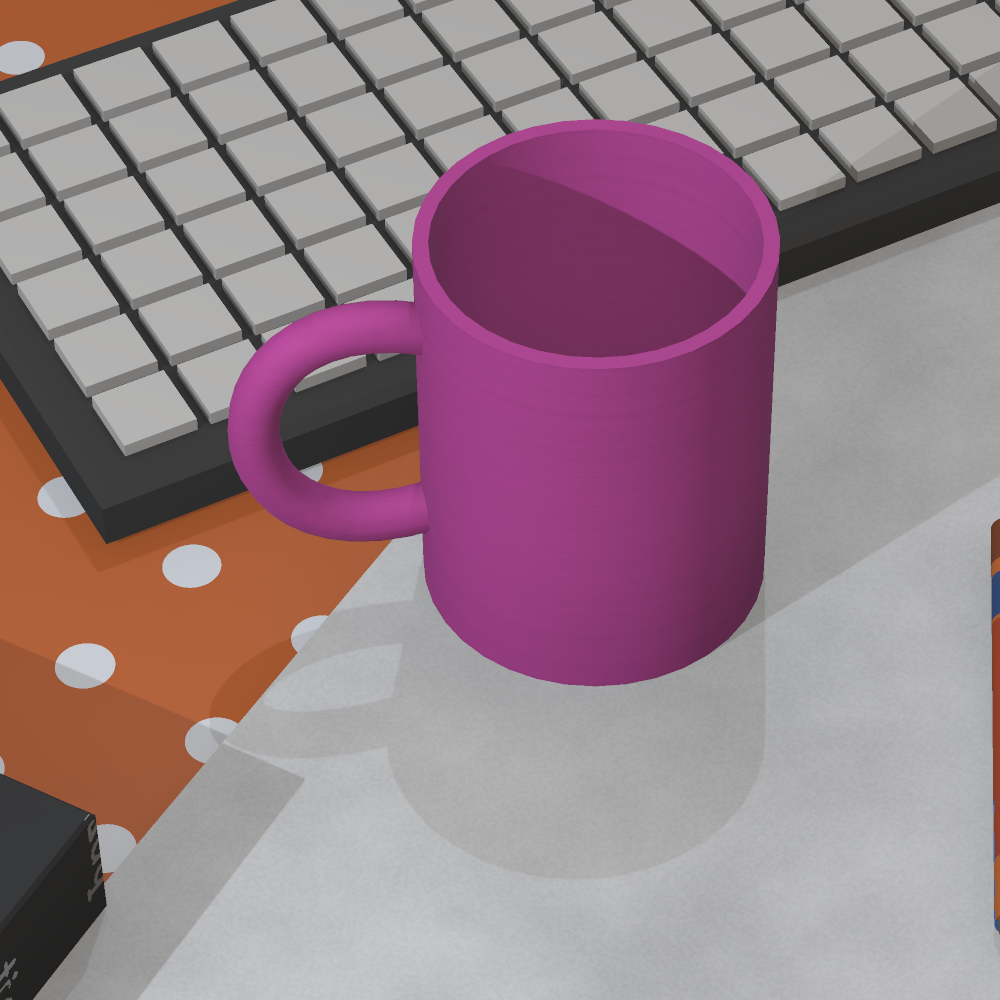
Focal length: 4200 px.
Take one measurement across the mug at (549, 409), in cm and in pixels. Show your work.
True span ~ 10.6 cm
Opposite edges: (429, 591), (721, 153)
Apparent span = sqrt((721 - 429)**2 + (591 - 153)**2) = 526 px
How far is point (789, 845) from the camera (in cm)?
78.6
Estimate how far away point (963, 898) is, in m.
0.776
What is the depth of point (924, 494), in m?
0.848
